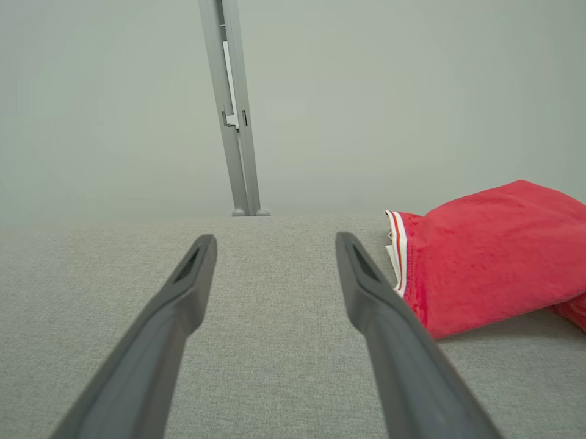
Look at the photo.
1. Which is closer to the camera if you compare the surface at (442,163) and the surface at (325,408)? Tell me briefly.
The surface at (325,408), I think.
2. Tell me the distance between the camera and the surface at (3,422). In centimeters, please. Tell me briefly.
Depth: 21.2 centimetres.
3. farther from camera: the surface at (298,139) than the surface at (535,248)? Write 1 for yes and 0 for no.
1
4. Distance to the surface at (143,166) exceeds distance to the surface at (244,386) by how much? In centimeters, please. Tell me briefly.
Around 55.3 centimetres deeper.
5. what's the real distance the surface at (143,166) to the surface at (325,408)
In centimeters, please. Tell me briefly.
Looks like 76.7 centimetres.
